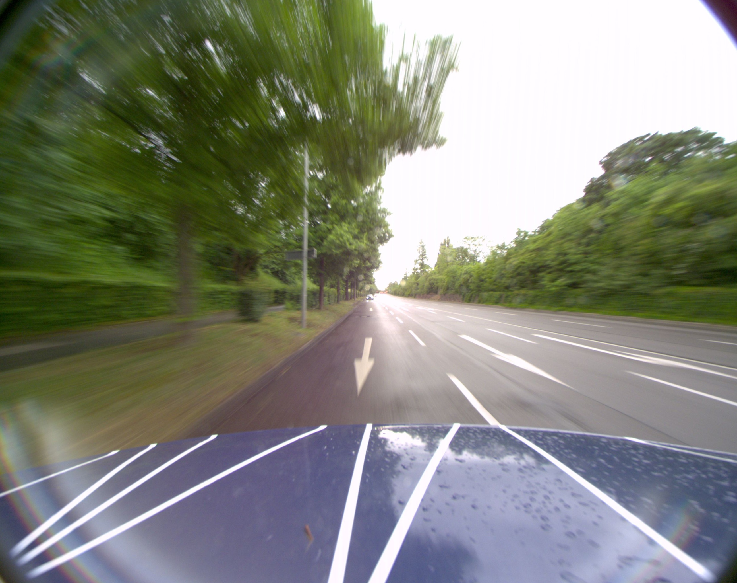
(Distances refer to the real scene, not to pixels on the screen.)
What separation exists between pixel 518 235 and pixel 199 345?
94.8 ft

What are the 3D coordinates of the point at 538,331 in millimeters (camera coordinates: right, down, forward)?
(6885, 1520, 10540)

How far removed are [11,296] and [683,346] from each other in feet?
54.1

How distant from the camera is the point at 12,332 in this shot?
210 inches

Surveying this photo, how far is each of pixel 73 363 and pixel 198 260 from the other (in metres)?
13.3

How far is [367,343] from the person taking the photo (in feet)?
28.8

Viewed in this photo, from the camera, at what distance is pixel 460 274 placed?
128 ft

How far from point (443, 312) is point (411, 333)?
12443mm

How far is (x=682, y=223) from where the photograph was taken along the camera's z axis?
11.9m

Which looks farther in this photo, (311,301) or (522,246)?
(522,246)

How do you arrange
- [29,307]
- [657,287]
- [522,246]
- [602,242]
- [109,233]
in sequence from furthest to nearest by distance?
[522,246], [602,242], [657,287], [109,233], [29,307]

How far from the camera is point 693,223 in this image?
1178cm

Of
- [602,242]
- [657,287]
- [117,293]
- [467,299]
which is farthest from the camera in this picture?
[467,299]

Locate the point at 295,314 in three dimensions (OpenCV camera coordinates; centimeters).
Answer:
(-361, 100, 1262)

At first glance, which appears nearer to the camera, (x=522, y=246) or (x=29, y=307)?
(x=29, y=307)

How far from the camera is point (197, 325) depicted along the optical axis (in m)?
4.68

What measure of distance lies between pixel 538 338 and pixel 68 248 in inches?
622

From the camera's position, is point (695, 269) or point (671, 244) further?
point (671, 244)

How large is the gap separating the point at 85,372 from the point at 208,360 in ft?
4.84

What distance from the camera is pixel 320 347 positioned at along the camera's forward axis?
27.0ft

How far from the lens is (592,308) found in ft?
51.9

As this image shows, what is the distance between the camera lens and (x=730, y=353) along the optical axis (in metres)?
6.49

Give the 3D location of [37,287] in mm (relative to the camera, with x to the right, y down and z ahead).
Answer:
(-7259, -138, 5652)
